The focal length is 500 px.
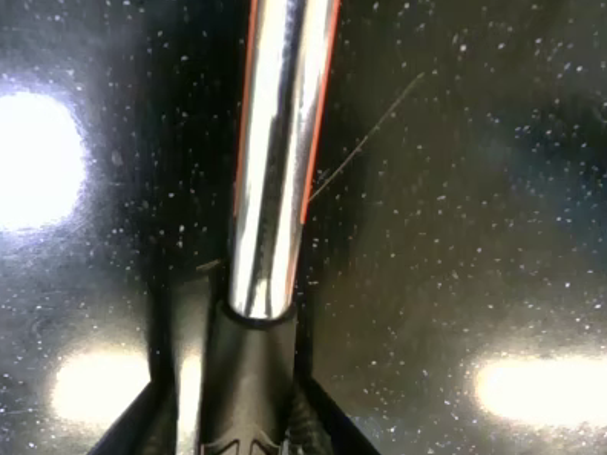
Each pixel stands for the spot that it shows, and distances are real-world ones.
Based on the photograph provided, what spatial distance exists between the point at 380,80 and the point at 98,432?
8.2 centimetres

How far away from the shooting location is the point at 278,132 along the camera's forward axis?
0.07 meters

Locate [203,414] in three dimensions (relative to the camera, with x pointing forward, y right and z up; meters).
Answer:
(0.083, -0.017, -0.031)

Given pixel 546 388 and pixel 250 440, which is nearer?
pixel 250 440

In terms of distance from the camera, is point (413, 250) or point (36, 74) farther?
point (413, 250)

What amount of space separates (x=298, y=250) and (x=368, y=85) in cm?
2.5

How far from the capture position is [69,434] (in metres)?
0.09

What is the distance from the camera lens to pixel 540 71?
0.08m

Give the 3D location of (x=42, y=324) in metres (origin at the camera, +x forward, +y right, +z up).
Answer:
(0.082, -0.046, -0.017)

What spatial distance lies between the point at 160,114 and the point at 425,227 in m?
0.04

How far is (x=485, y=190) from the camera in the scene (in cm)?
8.3

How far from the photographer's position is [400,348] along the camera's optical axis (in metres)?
0.10

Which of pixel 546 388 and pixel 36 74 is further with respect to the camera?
pixel 546 388

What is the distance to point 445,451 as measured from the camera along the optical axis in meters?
0.11

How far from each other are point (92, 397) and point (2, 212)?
4.0 cm

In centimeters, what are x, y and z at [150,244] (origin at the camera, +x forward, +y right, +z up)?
(7.8, -2.5, -0.3)

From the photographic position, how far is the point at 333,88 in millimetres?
69

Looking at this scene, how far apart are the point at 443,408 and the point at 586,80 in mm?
63

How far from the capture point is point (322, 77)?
6.4 cm

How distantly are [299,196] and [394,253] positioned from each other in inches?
0.93

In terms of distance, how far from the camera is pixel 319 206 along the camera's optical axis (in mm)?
77
